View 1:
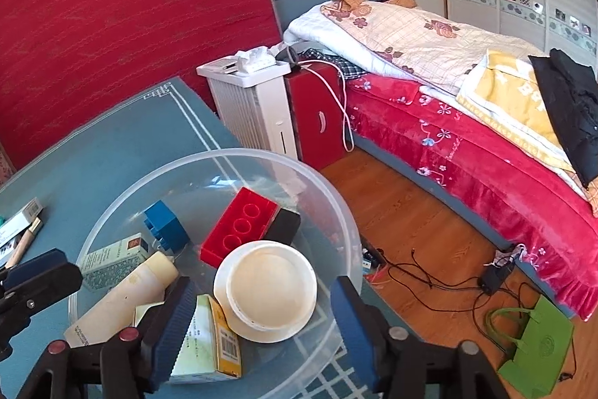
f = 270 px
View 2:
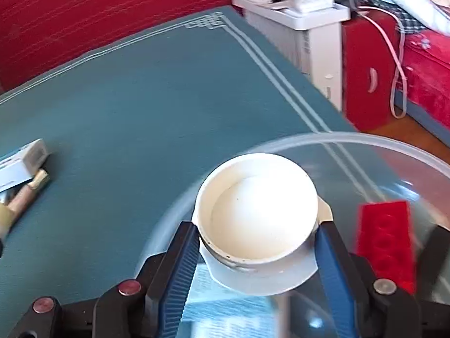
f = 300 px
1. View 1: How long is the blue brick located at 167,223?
1.8 inches
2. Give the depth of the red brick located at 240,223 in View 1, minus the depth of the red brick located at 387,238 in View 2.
1.3 inches
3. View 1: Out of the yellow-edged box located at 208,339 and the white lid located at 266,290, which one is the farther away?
The white lid
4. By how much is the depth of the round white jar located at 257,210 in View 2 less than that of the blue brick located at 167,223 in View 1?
3.0 inches
